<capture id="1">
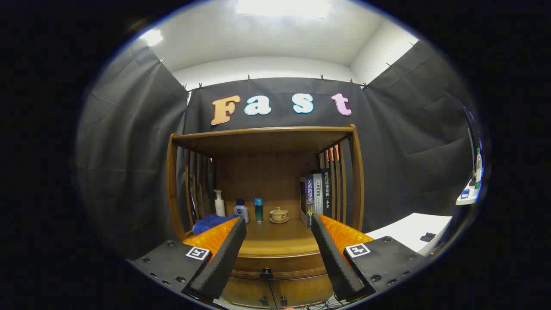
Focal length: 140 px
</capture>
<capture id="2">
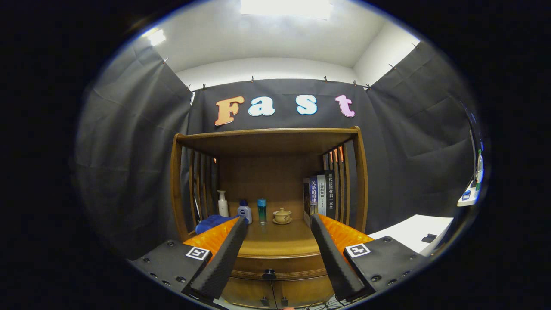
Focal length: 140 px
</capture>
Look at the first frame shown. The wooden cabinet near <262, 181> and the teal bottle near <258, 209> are 0.169 meters apart.
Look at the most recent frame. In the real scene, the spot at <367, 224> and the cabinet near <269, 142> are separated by 1.196 meters, point to point.
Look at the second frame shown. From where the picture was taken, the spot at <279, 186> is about 0.693 meters away.
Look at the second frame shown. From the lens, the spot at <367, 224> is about 0.946 meters away.
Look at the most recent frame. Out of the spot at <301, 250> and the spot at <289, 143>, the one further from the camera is the spot at <289, 143>.
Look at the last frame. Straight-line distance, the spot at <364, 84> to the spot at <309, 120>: 1.288 meters.
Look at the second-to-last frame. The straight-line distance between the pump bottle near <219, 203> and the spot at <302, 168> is 0.454 meters.
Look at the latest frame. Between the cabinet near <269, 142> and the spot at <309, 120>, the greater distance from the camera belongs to the spot at <309, 120>.
